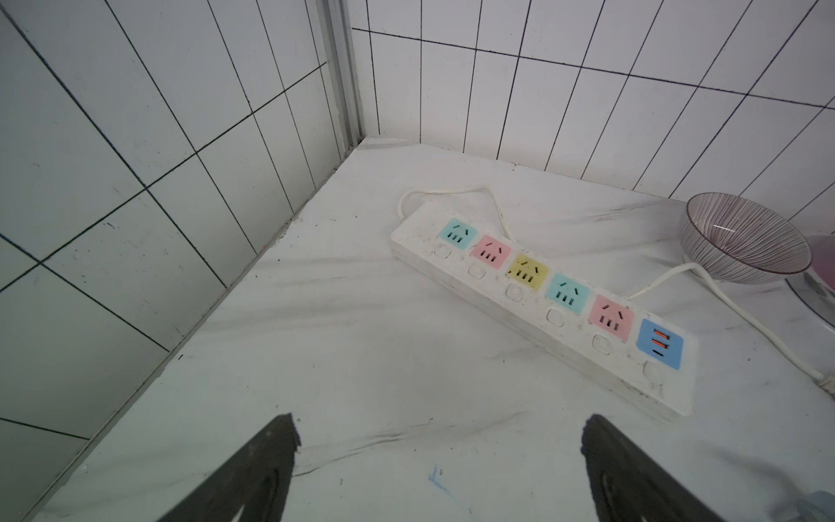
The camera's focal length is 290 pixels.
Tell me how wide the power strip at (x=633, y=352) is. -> 7.7 cm
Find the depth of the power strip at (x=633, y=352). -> 24.9 cm
